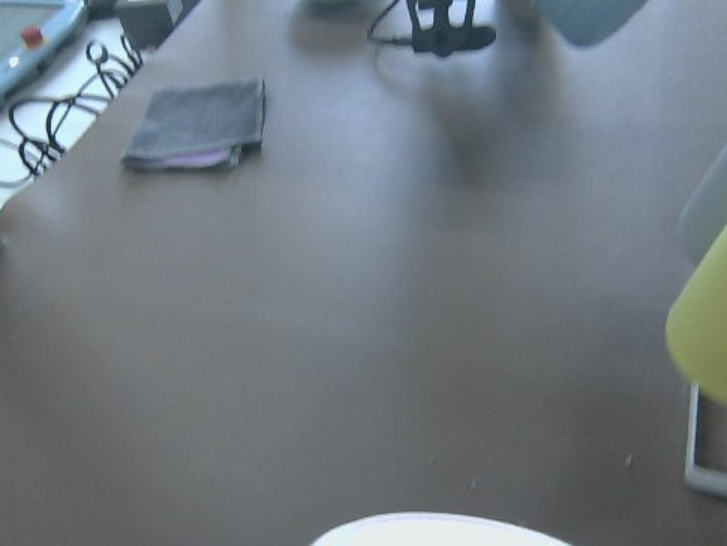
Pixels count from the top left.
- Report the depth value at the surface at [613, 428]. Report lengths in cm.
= 39.8
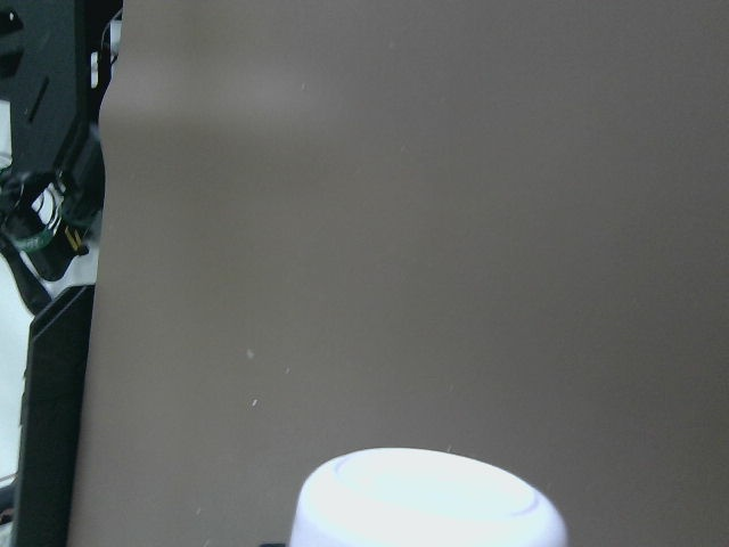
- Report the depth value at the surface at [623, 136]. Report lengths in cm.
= 25.7
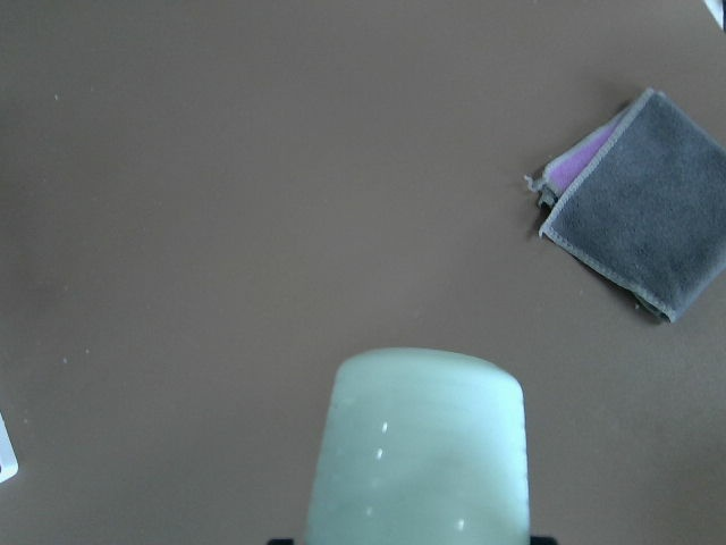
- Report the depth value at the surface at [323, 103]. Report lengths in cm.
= 40.5
